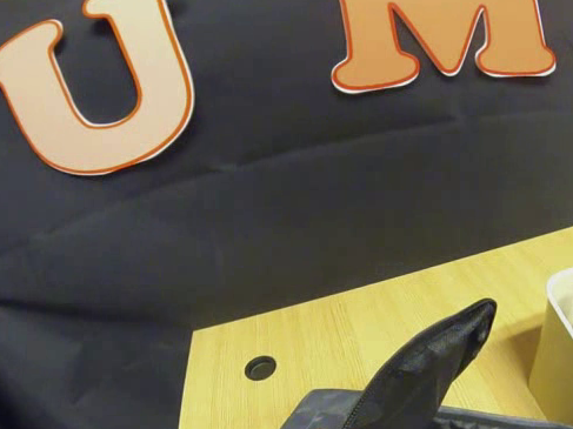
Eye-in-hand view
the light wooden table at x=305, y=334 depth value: 597 mm
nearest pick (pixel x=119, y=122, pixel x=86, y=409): Pixel x=119, y=122
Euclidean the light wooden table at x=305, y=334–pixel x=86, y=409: 506 mm
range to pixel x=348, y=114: 487 mm
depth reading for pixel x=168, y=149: 474 mm
